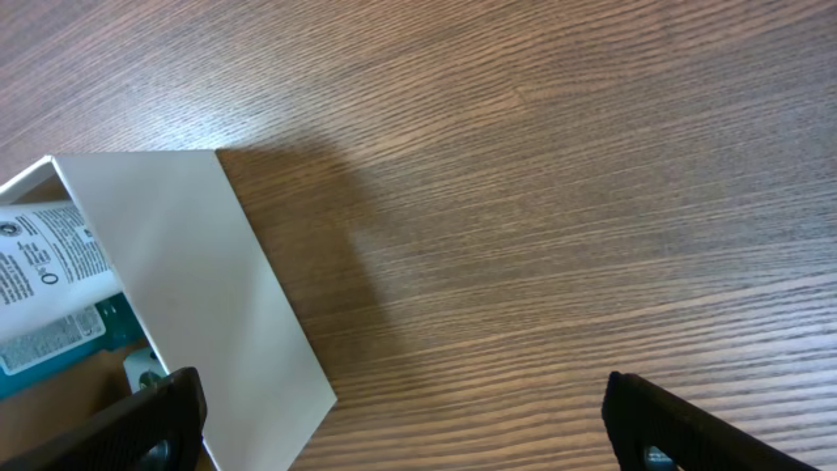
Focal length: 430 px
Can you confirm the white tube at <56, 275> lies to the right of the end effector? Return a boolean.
false
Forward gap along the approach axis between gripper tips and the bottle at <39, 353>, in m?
0.113 metres
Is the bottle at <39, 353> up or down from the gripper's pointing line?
down
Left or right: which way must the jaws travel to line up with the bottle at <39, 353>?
left
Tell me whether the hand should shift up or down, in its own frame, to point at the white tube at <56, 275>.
down
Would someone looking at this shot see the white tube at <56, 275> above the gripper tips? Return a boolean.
true
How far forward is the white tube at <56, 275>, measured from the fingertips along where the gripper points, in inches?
3.4 inches
